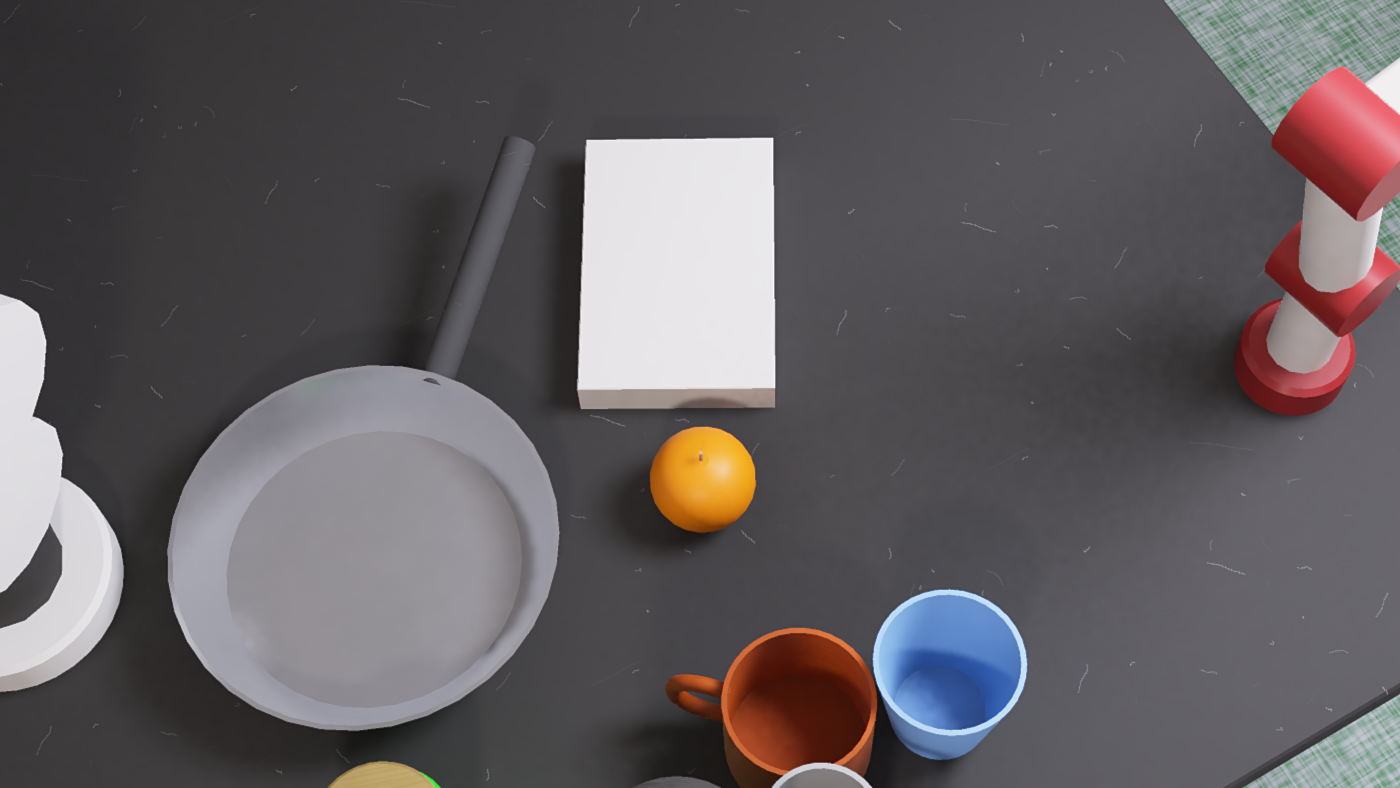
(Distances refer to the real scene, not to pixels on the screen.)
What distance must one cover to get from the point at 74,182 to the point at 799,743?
0.64 metres

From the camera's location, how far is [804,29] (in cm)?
156.7

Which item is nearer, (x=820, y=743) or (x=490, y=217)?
(x=820, y=743)

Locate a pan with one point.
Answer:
(371, 527)

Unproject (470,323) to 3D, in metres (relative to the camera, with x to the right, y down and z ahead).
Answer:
(-0.147, -0.045, 1.422)

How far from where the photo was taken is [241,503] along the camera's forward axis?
4.633 feet

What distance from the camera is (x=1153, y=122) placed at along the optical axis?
1.52m

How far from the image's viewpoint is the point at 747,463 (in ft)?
4.50

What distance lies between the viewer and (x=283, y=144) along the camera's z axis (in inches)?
60.61

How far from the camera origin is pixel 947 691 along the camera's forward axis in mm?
1349

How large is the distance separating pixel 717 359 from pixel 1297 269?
36.2cm

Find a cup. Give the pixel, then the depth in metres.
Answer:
(948,671), 1.354 metres

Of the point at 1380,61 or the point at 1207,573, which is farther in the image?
the point at 1380,61

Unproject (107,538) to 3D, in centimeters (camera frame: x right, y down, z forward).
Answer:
(-36.7, 9.0, 137.9)

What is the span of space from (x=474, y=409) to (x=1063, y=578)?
0.38m

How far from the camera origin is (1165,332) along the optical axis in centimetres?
145.5

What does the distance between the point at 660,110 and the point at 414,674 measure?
435 millimetres

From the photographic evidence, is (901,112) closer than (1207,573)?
No

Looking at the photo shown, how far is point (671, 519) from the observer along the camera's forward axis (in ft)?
4.51
